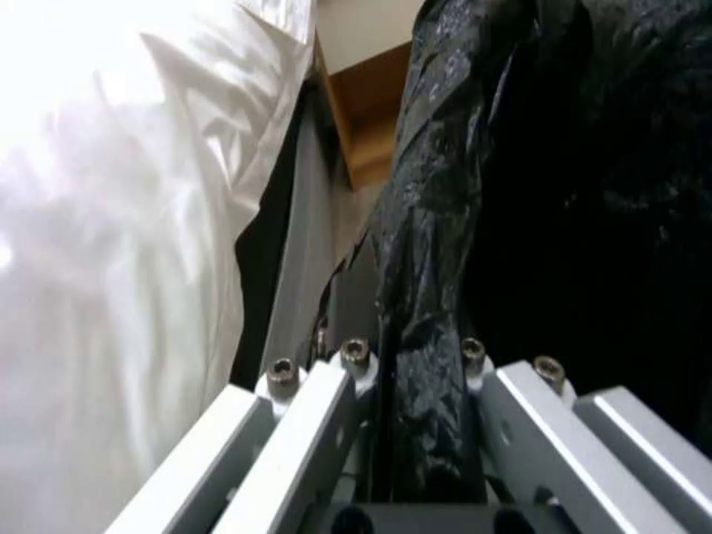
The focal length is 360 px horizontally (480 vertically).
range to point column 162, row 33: 37.1 cm
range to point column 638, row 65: 15.2 cm
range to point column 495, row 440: 8.9 cm
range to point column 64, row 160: 22.5 cm
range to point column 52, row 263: 19.9 cm
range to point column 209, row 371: 30.1 cm
